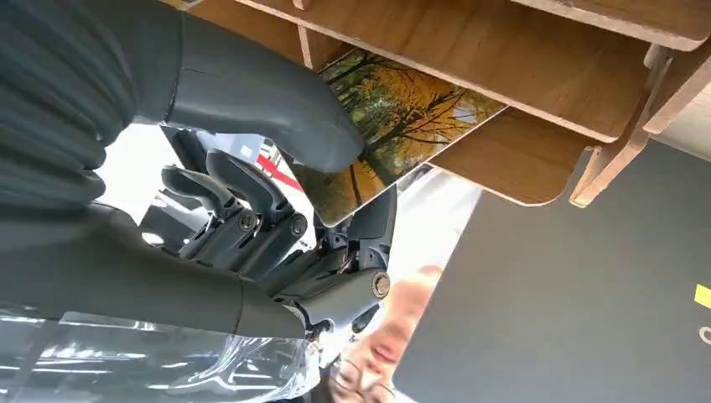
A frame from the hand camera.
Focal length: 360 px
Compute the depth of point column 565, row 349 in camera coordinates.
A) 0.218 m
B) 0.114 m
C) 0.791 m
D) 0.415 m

A) 0.218 m

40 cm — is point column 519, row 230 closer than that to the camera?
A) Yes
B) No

A) Yes

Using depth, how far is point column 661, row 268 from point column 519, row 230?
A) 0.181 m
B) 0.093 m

B) 0.093 m

